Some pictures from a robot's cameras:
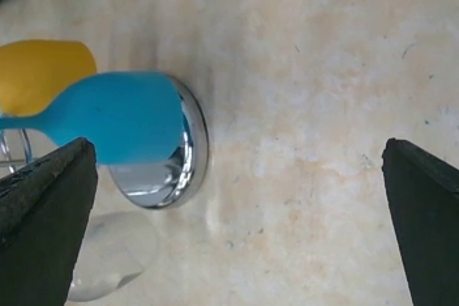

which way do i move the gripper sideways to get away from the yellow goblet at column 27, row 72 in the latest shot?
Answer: right
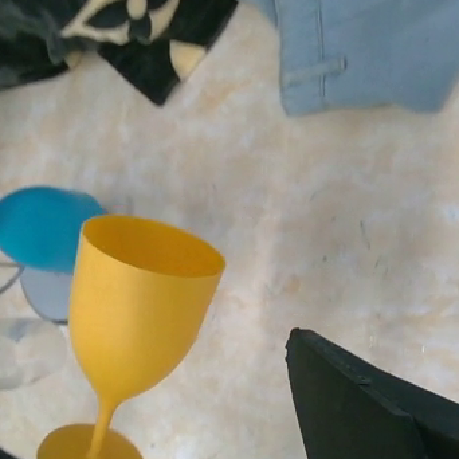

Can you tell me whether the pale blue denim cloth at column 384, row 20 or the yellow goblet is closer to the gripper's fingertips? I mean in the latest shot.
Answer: yellow goblet
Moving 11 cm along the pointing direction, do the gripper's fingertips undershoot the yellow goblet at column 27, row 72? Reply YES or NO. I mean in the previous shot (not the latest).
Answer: YES
